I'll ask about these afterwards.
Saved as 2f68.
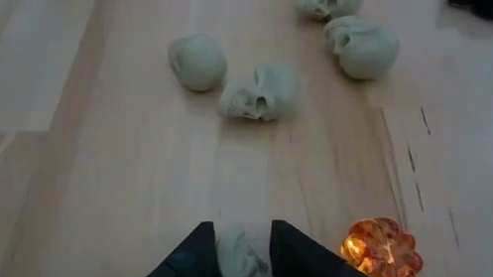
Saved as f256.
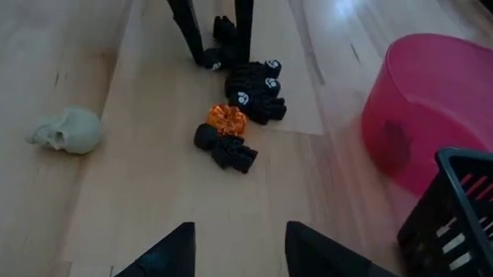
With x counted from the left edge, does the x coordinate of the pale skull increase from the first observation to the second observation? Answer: no
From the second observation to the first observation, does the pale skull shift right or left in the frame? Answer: right
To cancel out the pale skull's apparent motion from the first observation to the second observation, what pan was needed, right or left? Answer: left
